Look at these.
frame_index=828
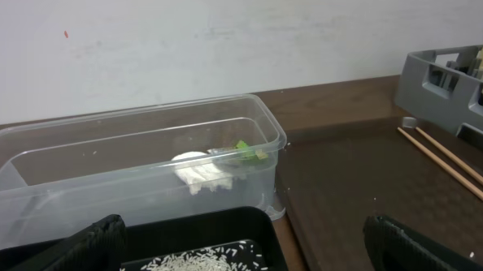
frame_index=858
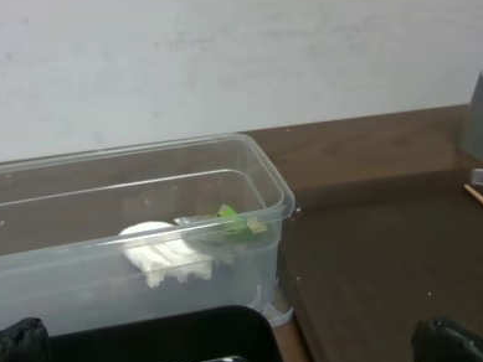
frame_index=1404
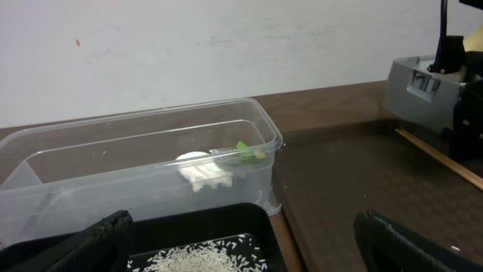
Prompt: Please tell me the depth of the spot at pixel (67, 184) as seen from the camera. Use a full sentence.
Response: From the look of it, the spot at pixel (67, 184) is 8.8 inches from the camera.

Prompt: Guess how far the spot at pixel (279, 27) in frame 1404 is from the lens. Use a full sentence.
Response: Along the camera's viewing axis, the spot at pixel (279, 27) in frame 1404 is 21.9 inches out.

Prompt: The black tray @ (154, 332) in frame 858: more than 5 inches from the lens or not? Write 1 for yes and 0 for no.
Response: 1

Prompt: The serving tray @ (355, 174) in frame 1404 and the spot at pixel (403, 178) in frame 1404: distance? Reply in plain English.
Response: Straight-line distance, the serving tray @ (355, 174) in frame 1404 to the spot at pixel (403, 178) in frame 1404: 2.6 inches.

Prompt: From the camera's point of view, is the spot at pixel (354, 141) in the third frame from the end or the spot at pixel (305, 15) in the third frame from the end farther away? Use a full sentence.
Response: Of the spot at pixel (305, 15) in the third frame from the end and the spot at pixel (354, 141) in the third frame from the end, the one sitting further away is the spot at pixel (305, 15) in the third frame from the end.

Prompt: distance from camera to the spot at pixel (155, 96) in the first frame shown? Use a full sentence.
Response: The spot at pixel (155, 96) in the first frame shown has a depth from the camera of 23.0 inches.

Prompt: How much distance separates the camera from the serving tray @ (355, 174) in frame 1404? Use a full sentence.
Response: Looking through the camera, the serving tray @ (355, 174) in frame 1404 is about 14.0 inches away.

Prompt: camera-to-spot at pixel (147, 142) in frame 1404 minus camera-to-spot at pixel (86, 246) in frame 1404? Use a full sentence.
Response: The depth gap between the spot at pixel (86, 246) in frame 1404 and the farther spot at pixel (147, 142) in frame 1404 is 11.2 inches.

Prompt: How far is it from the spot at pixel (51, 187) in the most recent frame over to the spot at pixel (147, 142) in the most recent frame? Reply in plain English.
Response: Straight-line distance, the spot at pixel (51, 187) in the most recent frame to the spot at pixel (147, 142) in the most recent frame: 5.7 inches.

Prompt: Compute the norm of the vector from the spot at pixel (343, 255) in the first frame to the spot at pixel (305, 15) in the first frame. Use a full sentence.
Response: The distance of the spot at pixel (343, 255) in the first frame from the spot at pixel (305, 15) in the first frame is about 19.0 inches.

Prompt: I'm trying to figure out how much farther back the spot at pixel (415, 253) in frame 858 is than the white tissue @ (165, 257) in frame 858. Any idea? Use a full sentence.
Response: From the camera, the spot at pixel (415, 253) in frame 858 is more distant than the white tissue @ (165, 257) in frame 858 by 4.3 inches.

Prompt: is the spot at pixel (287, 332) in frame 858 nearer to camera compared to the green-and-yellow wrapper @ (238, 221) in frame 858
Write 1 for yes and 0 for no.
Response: 0

